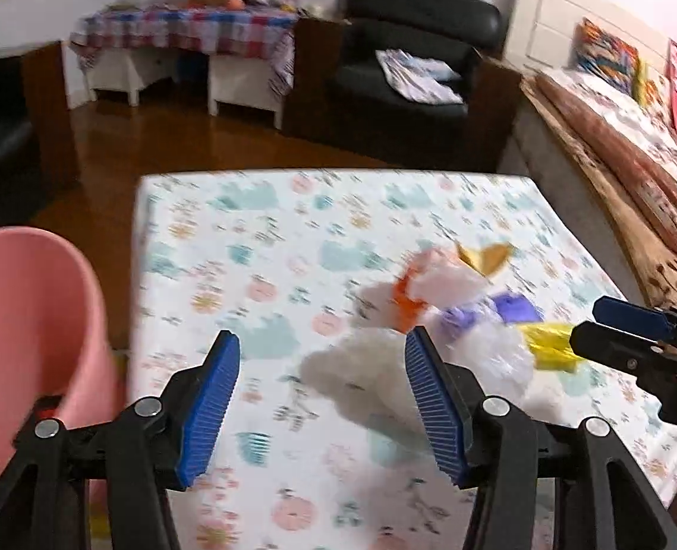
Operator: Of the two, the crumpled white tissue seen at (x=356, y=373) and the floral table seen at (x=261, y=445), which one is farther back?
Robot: That would be the crumpled white tissue.
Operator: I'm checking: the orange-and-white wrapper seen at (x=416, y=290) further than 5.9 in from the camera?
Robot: yes
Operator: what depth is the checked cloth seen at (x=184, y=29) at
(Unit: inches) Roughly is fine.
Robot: 51 in from the camera.
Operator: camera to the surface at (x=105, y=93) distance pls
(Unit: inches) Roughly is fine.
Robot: Estimated at 68 in.
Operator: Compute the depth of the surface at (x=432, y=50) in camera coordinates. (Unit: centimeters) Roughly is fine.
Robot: Around 151 cm.
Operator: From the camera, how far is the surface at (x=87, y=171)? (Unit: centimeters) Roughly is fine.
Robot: The camera is 117 cm from the surface at (x=87, y=171).
